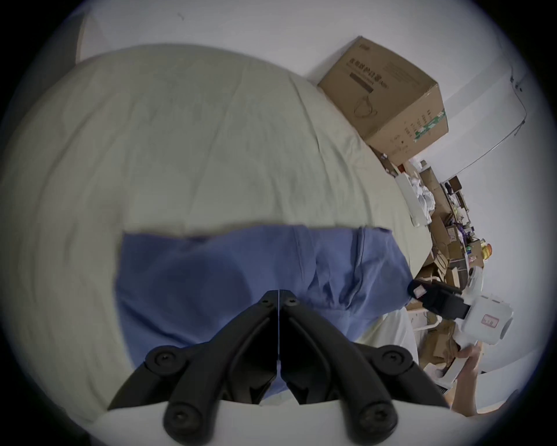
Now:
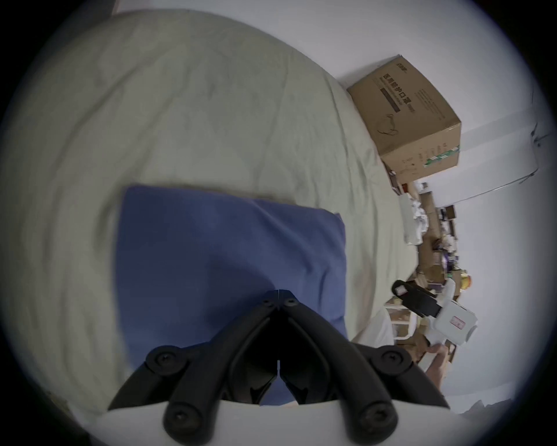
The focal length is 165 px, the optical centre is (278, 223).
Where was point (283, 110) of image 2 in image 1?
[231, 115]
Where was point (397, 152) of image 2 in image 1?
[381, 132]
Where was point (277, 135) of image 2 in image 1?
[220, 141]
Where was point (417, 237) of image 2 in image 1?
[425, 217]
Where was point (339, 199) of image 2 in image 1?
[310, 191]
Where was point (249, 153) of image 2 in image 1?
[186, 166]
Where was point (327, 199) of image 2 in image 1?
[293, 194]
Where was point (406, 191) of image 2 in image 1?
[402, 171]
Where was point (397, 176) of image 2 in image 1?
[390, 158]
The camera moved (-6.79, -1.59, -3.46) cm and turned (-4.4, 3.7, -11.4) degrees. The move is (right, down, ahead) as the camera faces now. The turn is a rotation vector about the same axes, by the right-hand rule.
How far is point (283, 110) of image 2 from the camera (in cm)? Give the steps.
Match in image 1: (231, 115)
Lens distortion: too large to triangulate
Depth by eye: about 26.2 cm
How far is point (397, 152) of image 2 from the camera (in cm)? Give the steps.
Match in image 1: (381, 132)
Lens distortion: too large to triangulate
Depth by eye: about 62.3 cm
